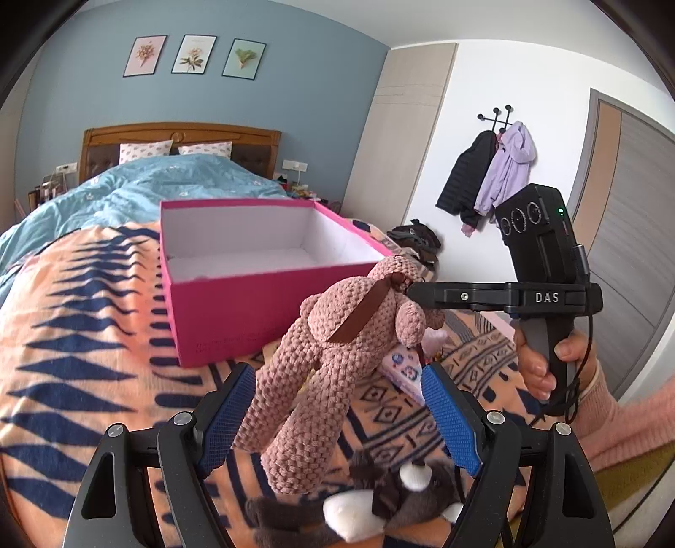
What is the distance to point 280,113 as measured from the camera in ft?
5.91

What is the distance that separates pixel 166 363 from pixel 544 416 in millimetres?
531

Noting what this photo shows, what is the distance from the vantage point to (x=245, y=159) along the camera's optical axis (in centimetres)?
182.1

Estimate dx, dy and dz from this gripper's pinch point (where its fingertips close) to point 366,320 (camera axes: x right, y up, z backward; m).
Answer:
(0.017, 0.021, -0.025)

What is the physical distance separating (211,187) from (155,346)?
1.36 metres

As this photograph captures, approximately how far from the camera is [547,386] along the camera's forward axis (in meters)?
0.17

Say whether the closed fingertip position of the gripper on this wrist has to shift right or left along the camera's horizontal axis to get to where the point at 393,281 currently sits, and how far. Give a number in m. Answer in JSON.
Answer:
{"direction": "right", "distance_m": 0.037}

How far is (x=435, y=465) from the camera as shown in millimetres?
207

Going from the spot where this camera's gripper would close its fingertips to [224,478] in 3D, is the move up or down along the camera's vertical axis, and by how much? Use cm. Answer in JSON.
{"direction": "down", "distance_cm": 10.8}

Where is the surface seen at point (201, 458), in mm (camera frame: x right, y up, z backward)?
(-39, -46, -55)

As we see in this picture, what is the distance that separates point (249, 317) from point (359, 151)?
2.57m

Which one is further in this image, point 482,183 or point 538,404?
point 482,183

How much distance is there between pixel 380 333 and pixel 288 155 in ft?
7.81

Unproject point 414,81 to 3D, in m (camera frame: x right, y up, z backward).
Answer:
(0.662, 1.894, -1.627)

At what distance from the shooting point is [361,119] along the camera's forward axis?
2153 mm

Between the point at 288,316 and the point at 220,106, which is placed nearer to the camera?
the point at 288,316

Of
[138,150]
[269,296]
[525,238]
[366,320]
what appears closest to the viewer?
[366,320]

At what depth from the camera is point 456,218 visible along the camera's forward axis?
163.8cm

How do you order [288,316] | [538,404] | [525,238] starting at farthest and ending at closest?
1. [538,404]
2. [288,316]
3. [525,238]

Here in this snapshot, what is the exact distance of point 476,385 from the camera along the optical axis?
0.33 m

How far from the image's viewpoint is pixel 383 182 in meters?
2.14

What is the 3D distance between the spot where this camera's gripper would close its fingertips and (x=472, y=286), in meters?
0.10

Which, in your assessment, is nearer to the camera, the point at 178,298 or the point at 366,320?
the point at 366,320

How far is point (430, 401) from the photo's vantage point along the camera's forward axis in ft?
0.32

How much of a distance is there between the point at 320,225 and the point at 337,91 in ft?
7.47

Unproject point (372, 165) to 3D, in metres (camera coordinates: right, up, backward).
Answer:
(0.312, 1.244, -2.205)

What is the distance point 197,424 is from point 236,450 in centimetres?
14.9
